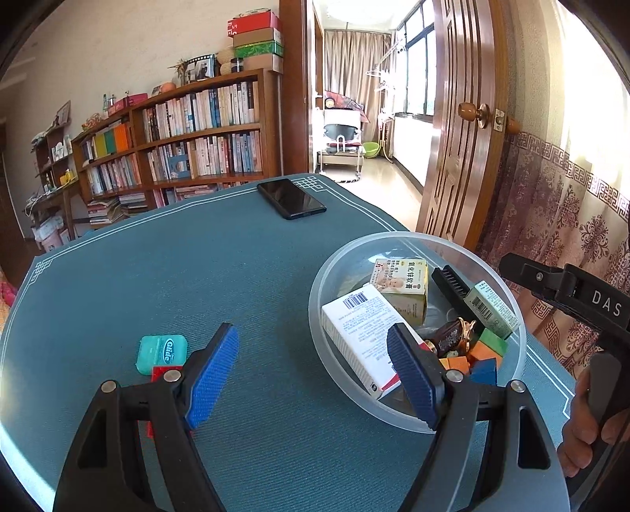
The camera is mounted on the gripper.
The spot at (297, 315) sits 9 inches from the camera.
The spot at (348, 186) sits 111 inches from the camera.
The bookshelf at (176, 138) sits 39 inches from the camera.
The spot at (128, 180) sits 46 inches from the camera.
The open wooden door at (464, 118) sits 18 inches from the camera.
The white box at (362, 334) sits 6 inches from the camera.
